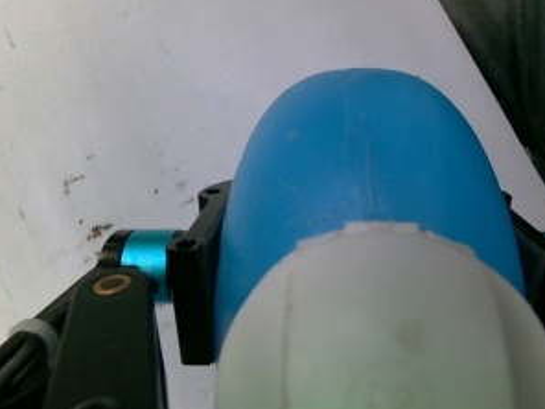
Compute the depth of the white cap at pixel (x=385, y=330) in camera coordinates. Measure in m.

about 0.057 meters

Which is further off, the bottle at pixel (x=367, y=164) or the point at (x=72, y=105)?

the point at (x=72, y=105)

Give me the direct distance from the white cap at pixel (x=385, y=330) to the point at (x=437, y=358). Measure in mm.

about 8 millimeters

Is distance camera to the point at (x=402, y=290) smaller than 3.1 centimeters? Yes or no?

no

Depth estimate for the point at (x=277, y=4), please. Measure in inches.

about 9.4 inches

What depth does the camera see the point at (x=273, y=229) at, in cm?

about 8.3 centimeters

